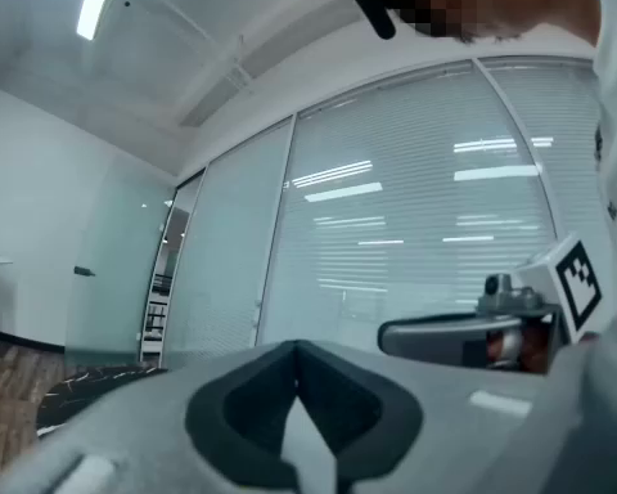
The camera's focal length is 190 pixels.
Operator: Pixel x=314, y=128 — depth in centimeters? Round it. Write numbers in words.
Robot: One hundred two centimetres.
Operator: Work out how far pixel x=332, y=138 is from pixel x=321, y=310. Use centimeters. Round it. Write numbers in words.
Robot: Eighty-two centimetres.
Operator: ok so pixel x=338, y=242 and pixel x=152, y=313, which one is further away from the camera in this shot
Robot: Pixel x=152, y=313.
Operator: am i right that pixel x=405, y=296 is further from camera than pixel x=321, y=310
Write 1 for yes and 0 for no.
Robot: 0
Operator: Find the depth of pixel x=262, y=322. Use centimeters. Round it. Write numbers in words.
Robot: Eighty-three centimetres.
Operator: What depth would a depth sensor at the camera report for pixel x=332, y=138 in centimeters? Round it. Write numbers in words.
Robot: Ninety-two centimetres.
